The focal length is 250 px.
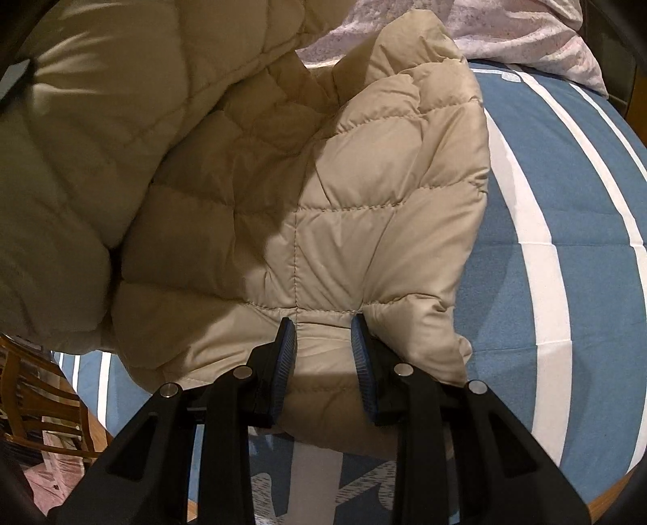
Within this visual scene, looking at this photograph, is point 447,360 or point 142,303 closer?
point 447,360

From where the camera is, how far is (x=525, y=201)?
12.8 cm

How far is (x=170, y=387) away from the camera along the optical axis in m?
0.063

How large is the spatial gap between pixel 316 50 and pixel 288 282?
36.3 cm

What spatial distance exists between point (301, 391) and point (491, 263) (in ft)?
0.412

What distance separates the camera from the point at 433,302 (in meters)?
0.079

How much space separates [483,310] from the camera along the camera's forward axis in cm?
11.5

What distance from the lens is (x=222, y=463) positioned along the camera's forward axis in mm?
39

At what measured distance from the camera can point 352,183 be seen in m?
0.118

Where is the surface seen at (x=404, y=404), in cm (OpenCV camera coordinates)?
(2.4, 4.2, 6.2)

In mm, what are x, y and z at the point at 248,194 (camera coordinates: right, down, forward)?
(-43, -39, 135)

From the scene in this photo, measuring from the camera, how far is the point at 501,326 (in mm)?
107

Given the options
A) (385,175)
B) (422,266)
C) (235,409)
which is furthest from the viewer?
(385,175)

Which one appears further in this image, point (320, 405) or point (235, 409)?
point (320, 405)

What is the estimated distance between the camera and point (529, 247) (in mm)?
116

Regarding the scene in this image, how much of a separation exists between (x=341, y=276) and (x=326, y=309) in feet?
0.061

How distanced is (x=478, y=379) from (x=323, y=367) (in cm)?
8.2
